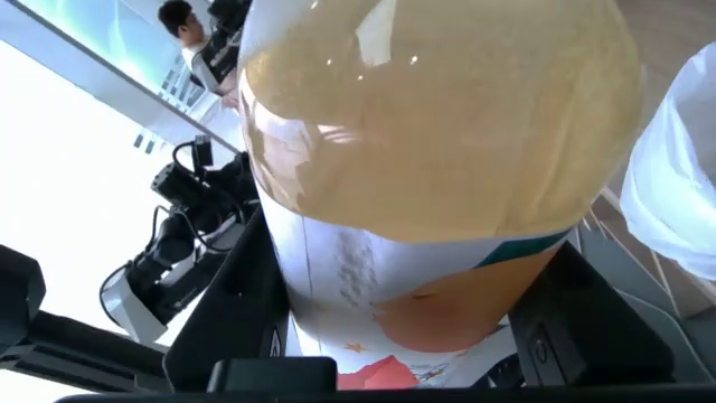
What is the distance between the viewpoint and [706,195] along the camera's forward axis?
354 millimetres

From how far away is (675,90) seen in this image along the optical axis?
386 mm

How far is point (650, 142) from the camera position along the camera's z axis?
0.412 meters

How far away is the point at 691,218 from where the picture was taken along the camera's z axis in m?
0.354
